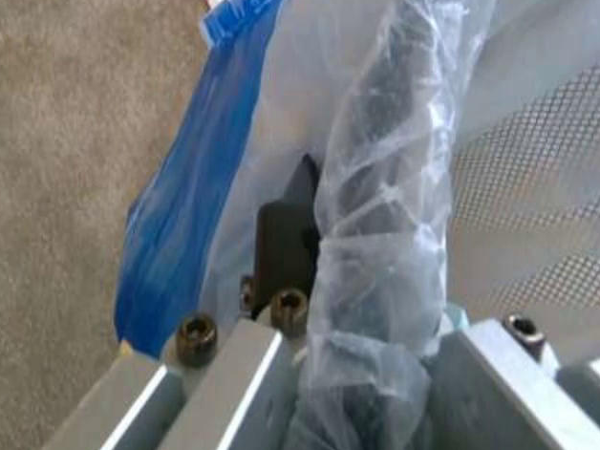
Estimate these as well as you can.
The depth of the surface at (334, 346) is 4 inches.
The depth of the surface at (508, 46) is 7 inches.
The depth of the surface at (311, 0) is 5 inches.
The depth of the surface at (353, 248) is 4 inches.
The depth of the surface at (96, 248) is 16 inches.
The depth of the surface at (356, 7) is 4 inches.
